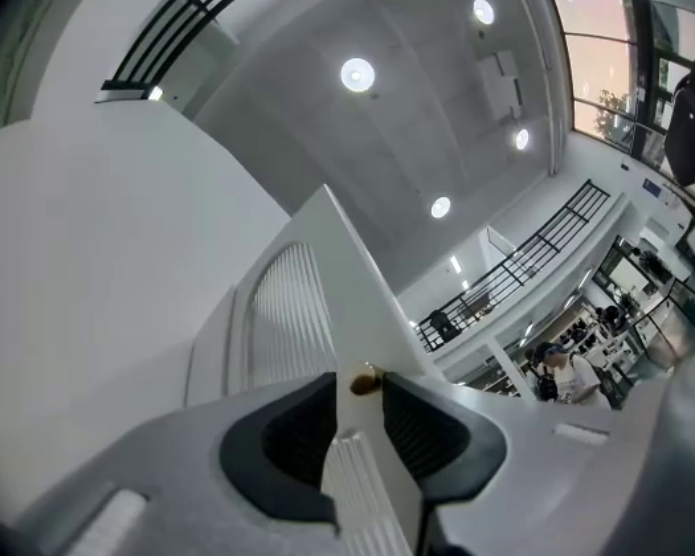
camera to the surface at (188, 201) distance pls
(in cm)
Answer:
roughly 78 centimetres
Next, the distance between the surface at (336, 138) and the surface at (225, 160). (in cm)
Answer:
roughly 296 centimetres
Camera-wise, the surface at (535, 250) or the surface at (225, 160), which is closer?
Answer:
the surface at (225, 160)
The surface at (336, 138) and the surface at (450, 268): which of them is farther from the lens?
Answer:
the surface at (450, 268)
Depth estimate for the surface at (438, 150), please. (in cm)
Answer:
roughly 391 centimetres
